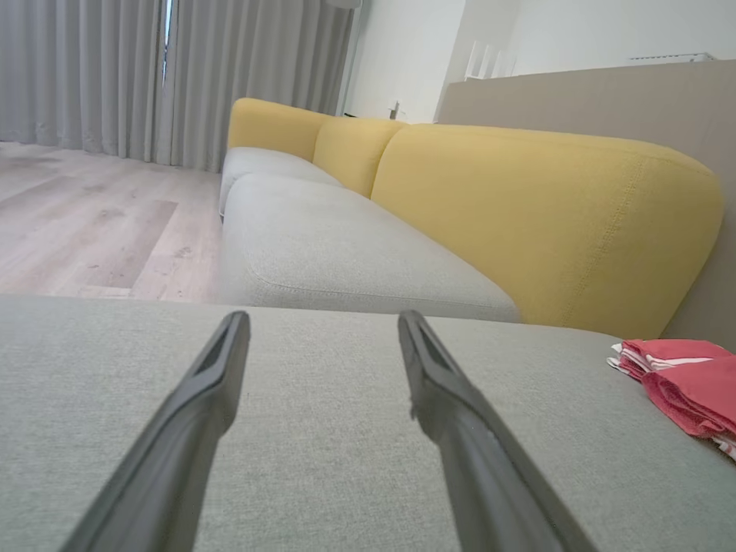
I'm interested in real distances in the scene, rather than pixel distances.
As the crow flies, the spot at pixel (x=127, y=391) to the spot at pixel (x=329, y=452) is 14 cm.
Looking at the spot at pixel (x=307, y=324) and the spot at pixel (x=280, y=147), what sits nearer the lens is the spot at pixel (x=307, y=324).
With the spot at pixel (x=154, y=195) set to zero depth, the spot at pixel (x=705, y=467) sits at -181 cm.
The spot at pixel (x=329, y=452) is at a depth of 22 cm.
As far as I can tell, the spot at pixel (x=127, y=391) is 22 cm from the camera.
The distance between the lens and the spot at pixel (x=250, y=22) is 300 cm.
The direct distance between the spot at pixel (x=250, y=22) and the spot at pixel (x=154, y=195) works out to 183 cm.
